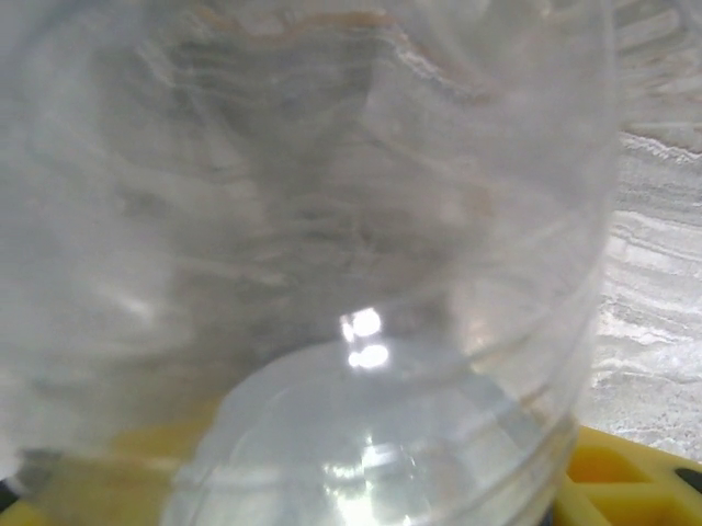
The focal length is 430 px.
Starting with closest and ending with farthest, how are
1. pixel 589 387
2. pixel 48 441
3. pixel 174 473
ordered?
1. pixel 174 473
2. pixel 48 441
3. pixel 589 387

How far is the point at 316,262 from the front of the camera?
0.086 metres

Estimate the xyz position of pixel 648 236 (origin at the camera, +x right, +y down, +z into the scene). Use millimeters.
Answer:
(68, -6, 100)

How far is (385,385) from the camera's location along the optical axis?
9.4cm

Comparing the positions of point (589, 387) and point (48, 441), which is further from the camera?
point (589, 387)

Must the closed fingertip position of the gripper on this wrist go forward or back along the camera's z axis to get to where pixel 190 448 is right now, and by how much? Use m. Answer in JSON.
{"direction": "back", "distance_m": 0.022}

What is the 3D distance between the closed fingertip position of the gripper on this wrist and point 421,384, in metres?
0.016

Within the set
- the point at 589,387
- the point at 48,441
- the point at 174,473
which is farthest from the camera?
the point at 589,387

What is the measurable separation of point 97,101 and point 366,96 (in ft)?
0.151

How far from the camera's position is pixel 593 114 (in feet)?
0.287

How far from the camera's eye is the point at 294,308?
0.088 meters

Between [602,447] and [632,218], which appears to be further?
[632,218]

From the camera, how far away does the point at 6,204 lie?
0.074m

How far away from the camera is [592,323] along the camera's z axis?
10.5cm

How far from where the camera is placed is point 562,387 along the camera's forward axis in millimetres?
108

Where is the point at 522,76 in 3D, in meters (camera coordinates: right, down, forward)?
(0.032, -0.036, 0.082)

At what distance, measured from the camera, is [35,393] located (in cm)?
8.4

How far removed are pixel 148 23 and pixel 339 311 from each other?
6.1cm

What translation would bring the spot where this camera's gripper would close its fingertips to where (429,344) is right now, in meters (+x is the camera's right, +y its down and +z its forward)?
(0.015, -0.017, 0.003)

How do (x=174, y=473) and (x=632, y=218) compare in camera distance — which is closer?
(x=174, y=473)

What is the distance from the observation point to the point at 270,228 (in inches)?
3.26

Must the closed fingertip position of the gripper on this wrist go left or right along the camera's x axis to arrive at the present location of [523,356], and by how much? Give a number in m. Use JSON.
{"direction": "right", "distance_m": 0.038}

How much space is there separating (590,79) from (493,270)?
4.3cm

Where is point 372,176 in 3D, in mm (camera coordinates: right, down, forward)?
(3, -17, 83)

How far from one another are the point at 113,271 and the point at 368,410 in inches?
2.30

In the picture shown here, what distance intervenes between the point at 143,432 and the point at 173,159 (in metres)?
0.048

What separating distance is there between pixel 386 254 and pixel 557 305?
0.142ft
